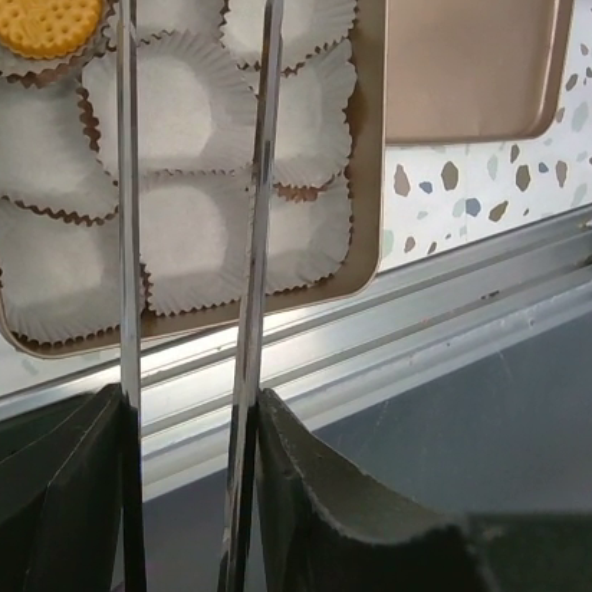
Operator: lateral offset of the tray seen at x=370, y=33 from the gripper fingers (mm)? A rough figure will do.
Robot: right by 80
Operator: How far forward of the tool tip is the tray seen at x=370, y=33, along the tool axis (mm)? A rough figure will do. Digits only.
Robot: 188
